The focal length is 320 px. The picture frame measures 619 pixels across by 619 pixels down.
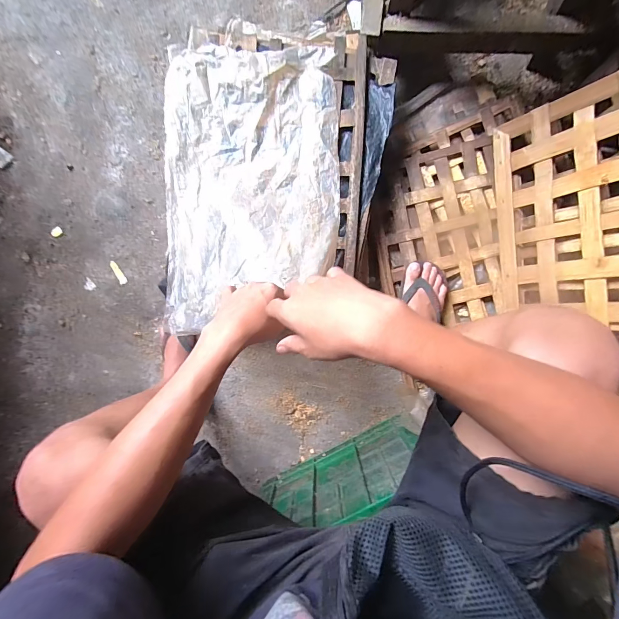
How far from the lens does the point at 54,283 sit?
73.8 cm

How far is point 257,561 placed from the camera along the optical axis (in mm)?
345

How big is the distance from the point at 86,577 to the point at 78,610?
24mm

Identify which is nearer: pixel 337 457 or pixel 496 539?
pixel 496 539

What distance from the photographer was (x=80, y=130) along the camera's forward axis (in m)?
0.695

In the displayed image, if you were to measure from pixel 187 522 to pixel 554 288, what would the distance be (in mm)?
695

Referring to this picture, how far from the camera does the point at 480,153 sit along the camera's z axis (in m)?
0.680

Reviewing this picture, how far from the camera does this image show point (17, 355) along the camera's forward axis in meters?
0.740

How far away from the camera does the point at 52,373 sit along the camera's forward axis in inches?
29.58

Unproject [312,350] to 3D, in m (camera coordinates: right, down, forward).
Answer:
(0.003, 0.036, 0.284)

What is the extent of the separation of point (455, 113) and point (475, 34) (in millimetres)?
130

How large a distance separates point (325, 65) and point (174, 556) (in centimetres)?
77.6

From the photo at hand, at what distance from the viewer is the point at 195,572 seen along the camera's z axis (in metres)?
0.327

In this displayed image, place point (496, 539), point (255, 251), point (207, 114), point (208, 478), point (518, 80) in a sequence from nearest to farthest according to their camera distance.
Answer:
point (496, 539)
point (208, 478)
point (255, 251)
point (207, 114)
point (518, 80)

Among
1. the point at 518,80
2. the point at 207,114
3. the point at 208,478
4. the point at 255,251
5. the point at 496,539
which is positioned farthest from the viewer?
the point at 518,80

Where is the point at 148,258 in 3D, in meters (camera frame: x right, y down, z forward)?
(-0.369, -0.116, 0.747)

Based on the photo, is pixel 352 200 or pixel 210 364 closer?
pixel 210 364

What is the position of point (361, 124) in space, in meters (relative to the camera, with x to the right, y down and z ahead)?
(0.098, -0.345, 0.606)

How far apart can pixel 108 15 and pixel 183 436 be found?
90.1 centimetres

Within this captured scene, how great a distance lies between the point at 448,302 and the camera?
0.705 m

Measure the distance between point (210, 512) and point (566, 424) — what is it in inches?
14.37

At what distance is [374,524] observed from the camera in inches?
10.83

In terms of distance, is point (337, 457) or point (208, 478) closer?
point (208, 478)
